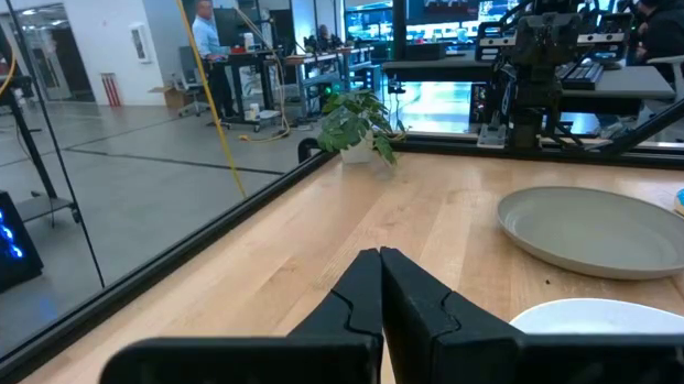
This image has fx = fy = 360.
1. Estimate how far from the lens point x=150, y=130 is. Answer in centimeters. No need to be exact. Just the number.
401
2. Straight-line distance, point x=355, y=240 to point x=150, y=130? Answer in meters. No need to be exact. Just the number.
4.25
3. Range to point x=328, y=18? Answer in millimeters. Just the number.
3971
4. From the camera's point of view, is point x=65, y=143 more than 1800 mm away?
yes
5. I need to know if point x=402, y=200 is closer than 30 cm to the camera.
no
